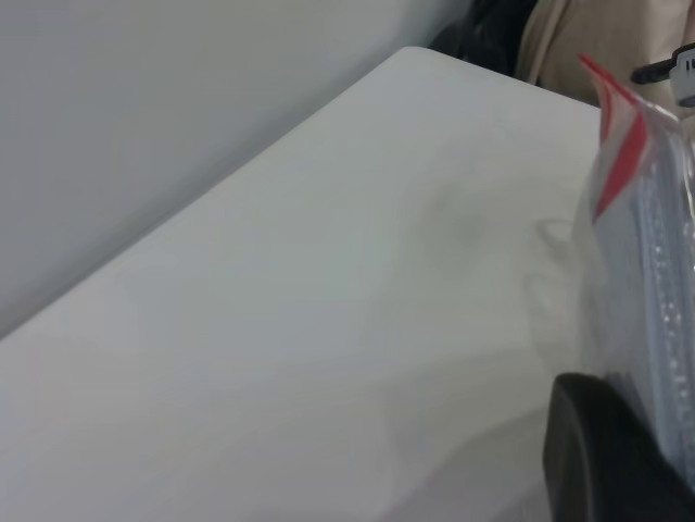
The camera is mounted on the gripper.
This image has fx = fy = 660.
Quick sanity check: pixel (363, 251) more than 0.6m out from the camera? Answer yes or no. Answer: No
